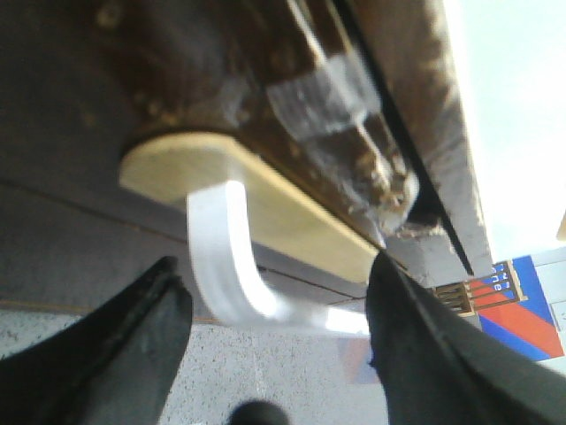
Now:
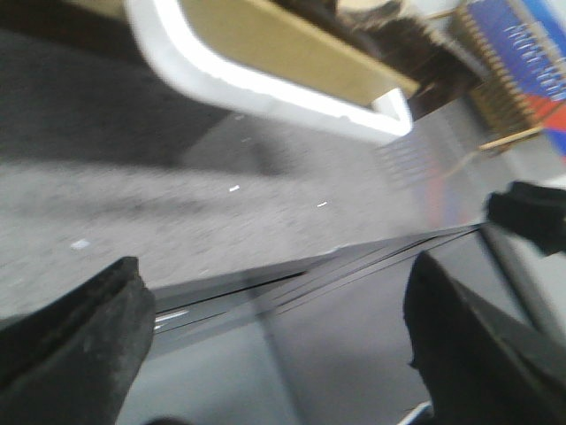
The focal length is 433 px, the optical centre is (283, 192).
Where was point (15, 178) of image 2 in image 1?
out of view
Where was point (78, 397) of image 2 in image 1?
on the gripper
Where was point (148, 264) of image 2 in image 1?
out of view
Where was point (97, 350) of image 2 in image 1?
on the gripper
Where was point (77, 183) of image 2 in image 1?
out of view
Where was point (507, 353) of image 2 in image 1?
on the gripper
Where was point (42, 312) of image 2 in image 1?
on the gripper
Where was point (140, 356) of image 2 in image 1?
on the gripper
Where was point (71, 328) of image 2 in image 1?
on the gripper
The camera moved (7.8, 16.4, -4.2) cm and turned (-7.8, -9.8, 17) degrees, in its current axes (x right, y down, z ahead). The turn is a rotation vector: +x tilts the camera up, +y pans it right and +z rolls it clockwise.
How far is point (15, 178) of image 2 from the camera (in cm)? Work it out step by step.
Match in image 1: out of view, so can't triangulate
Depth by eye ≈ 21.9 cm
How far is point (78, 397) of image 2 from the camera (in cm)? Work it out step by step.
Match in image 1: it moves with the camera, so can't triangulate
Depth by eye ≈ 7.7 cm
